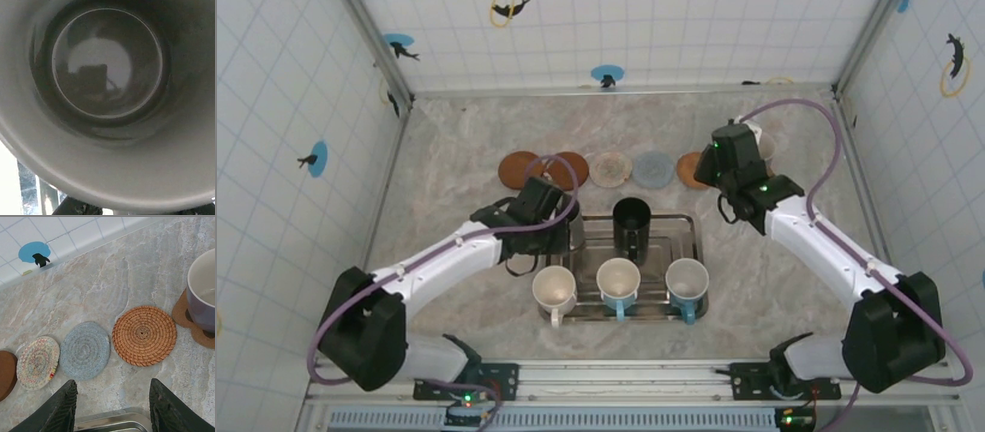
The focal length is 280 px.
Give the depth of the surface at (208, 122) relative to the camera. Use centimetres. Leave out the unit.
9.2
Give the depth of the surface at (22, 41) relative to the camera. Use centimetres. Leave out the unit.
10.3
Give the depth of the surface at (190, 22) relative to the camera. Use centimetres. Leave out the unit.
11.7
